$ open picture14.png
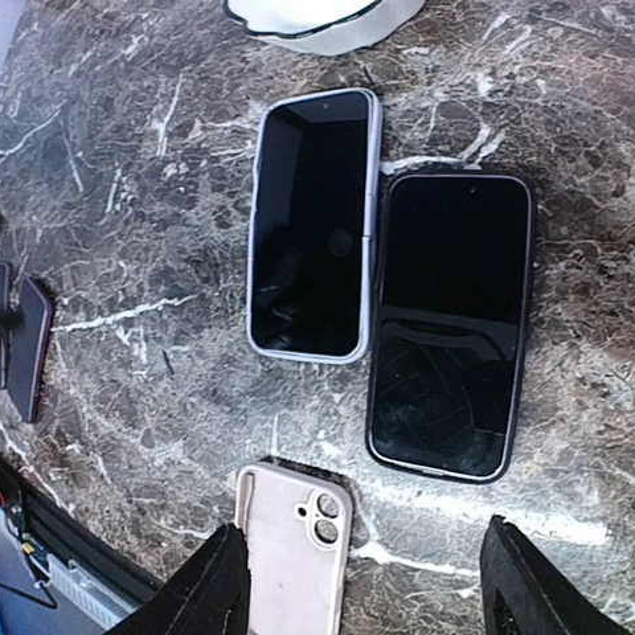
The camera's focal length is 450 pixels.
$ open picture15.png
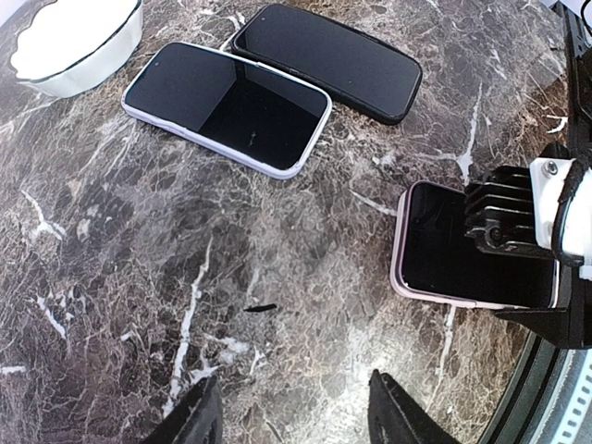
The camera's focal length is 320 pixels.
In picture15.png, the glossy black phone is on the right.
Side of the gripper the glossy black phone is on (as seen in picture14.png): left
